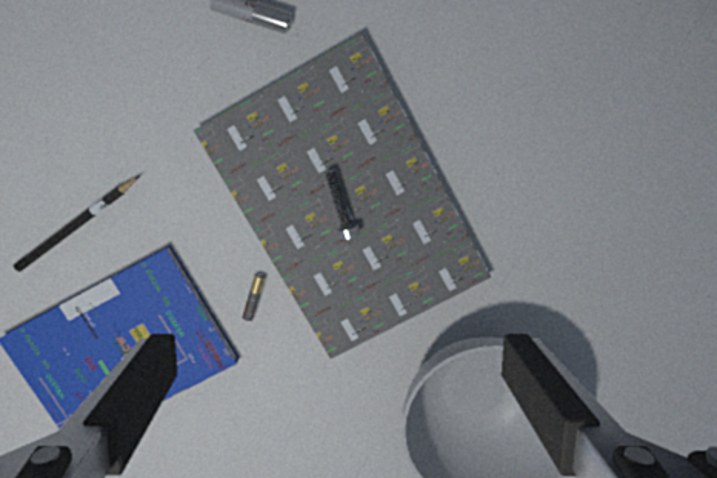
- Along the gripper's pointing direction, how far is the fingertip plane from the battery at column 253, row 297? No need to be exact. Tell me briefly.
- Roughly 12 inches.
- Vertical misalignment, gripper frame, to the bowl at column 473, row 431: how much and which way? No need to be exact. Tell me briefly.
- A correction of 10 inches down.
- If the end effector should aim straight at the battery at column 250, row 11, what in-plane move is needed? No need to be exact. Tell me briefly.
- Just 3 inches to the left and 6 inches up.
